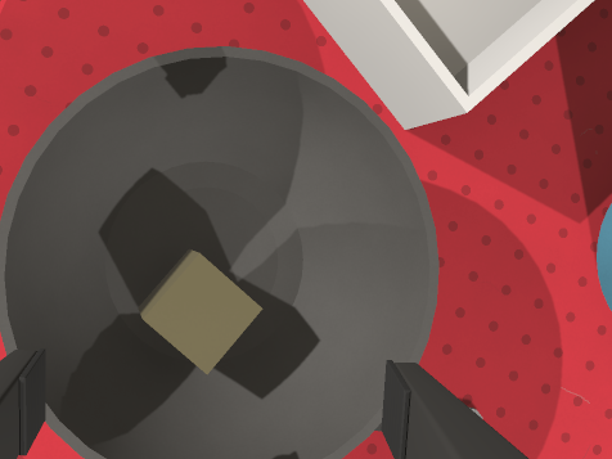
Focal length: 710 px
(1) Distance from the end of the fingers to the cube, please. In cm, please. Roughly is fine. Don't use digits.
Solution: six centimetres
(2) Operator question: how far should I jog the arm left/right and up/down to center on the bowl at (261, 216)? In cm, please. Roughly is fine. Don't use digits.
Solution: right one centimetre / up two centimetres
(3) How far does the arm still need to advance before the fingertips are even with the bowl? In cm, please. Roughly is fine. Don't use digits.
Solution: nine centimetres
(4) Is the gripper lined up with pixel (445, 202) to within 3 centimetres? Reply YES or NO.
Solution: NO
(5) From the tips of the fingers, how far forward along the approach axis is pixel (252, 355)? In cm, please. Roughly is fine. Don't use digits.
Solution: eight centimetres
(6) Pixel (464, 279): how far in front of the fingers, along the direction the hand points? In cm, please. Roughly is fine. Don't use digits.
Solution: eleven centimetres
